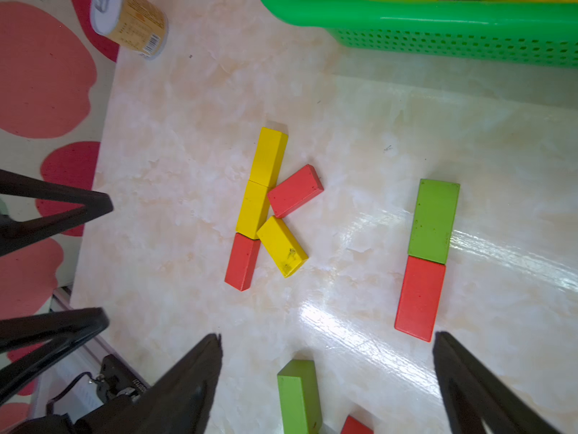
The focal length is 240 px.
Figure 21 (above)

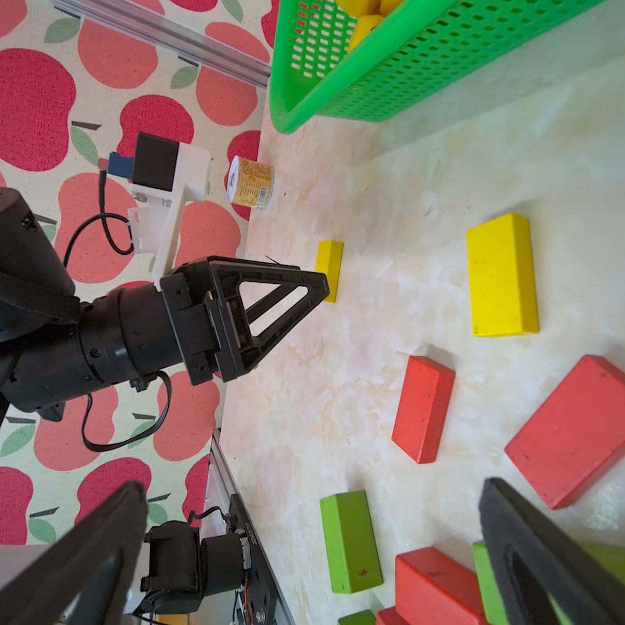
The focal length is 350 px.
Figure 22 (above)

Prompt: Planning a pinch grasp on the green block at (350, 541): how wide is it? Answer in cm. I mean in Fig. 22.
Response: ~4.0cm

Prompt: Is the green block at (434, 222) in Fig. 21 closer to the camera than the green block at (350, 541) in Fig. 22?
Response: yes

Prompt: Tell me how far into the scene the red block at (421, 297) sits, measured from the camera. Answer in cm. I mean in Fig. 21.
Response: ~19.9cm

